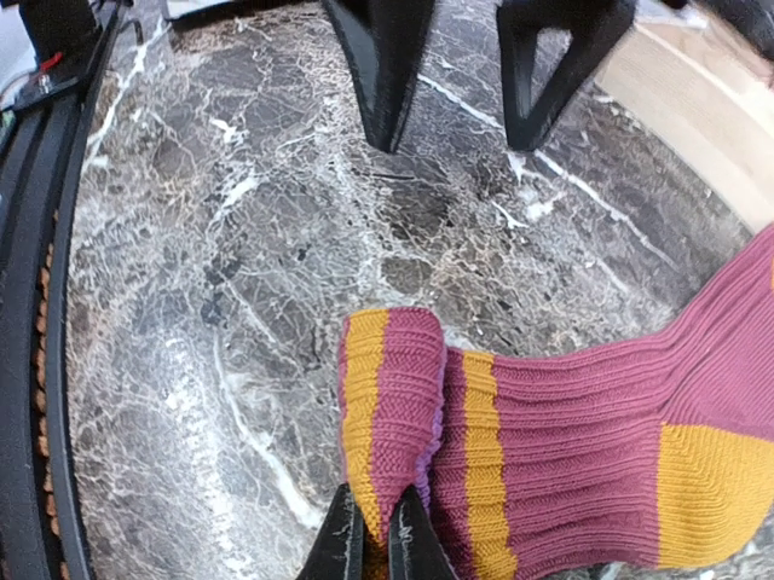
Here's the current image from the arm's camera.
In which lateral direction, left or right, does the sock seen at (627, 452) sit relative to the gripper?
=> right
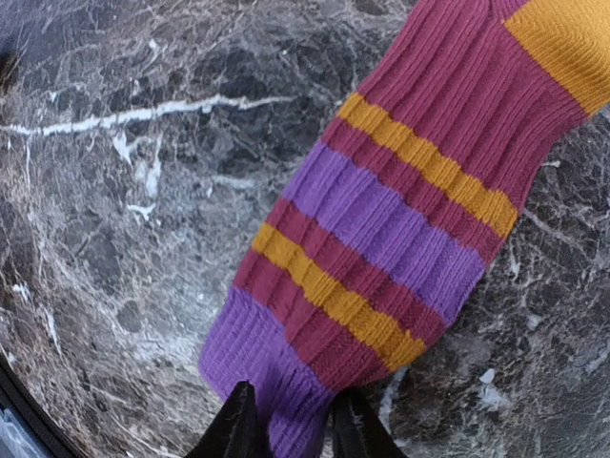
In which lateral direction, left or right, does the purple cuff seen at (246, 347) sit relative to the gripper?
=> left
